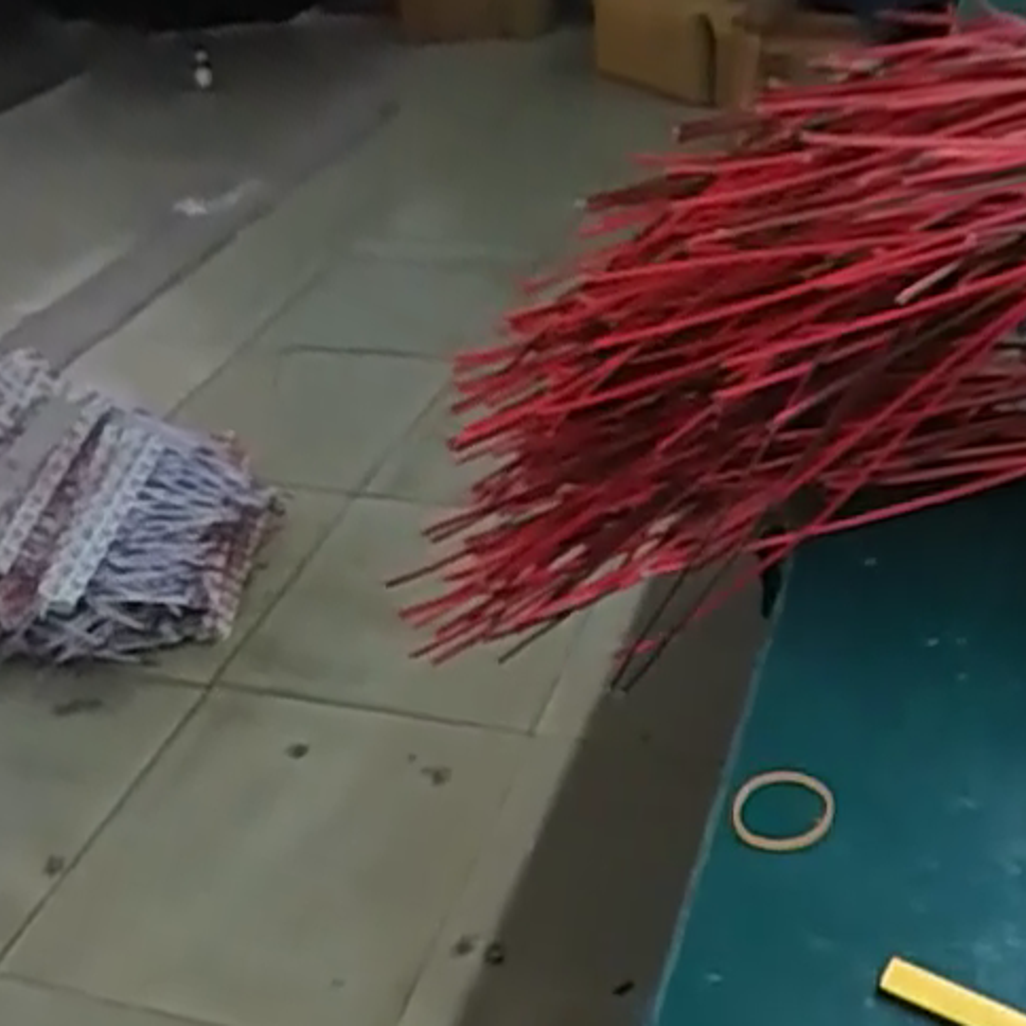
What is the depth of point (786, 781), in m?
0.385
